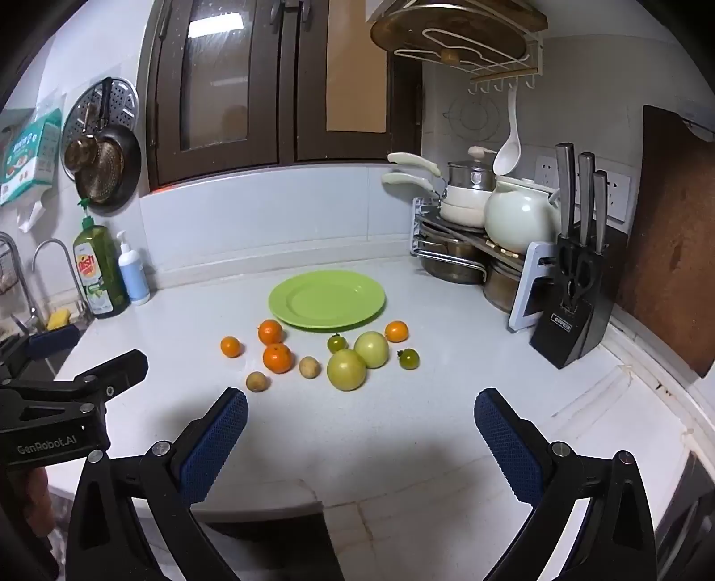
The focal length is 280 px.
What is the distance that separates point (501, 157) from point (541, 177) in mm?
123

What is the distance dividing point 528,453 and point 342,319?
0.416 meters

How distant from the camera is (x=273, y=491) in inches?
8.54

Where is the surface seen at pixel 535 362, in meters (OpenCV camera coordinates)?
(0.286, 0.092, 0.382)

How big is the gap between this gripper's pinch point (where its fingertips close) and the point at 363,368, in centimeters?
21.4

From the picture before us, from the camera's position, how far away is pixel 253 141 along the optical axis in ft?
1.884

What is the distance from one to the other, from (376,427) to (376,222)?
0.562 m

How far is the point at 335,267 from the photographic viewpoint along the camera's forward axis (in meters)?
0.704

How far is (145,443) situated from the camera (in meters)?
0.233

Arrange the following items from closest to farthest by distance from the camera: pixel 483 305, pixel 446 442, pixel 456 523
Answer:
pixel 456 523 → pixel 446 442 → pixel 483 305

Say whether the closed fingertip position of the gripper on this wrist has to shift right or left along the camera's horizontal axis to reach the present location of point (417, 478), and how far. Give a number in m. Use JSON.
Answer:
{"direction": "right", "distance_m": 0.055}

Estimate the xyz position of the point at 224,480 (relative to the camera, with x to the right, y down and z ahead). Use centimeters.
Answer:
(-14.4, 18.1, 21.9)

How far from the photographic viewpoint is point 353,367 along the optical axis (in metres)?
0.330

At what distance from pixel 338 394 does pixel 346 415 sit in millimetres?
37

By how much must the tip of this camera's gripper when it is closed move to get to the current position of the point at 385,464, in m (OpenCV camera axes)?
(0.024, 0.127, 0.123)

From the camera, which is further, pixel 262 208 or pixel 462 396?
pixel 262 208

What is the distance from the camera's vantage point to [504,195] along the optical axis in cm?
40.2

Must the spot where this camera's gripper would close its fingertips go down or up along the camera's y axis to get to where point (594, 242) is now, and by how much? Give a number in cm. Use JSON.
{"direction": "up", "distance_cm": 12.6}

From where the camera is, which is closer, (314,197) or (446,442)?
(446,442)

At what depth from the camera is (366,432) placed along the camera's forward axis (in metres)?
0.288

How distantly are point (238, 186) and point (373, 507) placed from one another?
0.668 m

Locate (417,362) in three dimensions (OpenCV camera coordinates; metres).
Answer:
(0.077, 0.078, 0.372)

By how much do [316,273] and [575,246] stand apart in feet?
1.677

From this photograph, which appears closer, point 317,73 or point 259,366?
point 259,366

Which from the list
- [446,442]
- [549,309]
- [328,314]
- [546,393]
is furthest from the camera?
[328,314]

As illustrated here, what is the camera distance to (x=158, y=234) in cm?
54.6

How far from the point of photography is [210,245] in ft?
2.005
